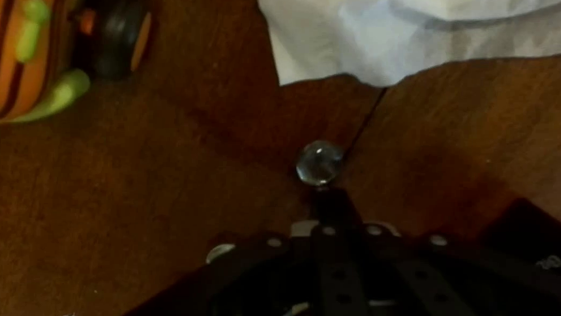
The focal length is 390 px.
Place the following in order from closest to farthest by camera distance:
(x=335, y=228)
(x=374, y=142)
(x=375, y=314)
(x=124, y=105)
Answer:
(x=375, y=314) → (x=335, y=228) → (x=124, y=105) → (x=374, y=142)

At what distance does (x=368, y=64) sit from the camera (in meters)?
0.141

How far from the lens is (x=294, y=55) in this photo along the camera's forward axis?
0.486ft

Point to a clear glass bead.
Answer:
(319,162)

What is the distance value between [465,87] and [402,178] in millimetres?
46

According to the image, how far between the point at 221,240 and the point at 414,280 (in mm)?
108

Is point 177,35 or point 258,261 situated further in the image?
point 177,35

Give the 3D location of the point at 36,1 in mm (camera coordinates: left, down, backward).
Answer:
(60, -38, -93)

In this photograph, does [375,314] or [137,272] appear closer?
[375,314]

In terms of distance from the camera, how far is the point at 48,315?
19.2cm

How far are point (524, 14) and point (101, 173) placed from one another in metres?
0.177

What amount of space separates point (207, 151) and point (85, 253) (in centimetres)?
7.8

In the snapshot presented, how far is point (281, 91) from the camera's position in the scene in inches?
6.20

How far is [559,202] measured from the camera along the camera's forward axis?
198 millimetres

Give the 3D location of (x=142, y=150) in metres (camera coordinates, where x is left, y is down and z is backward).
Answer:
(0.058, -0.003, -0.161)

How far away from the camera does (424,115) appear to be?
169 millimetres

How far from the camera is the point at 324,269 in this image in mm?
100

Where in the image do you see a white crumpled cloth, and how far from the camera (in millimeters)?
(396, 27), 139 millimeters

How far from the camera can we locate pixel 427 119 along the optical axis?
170 mm
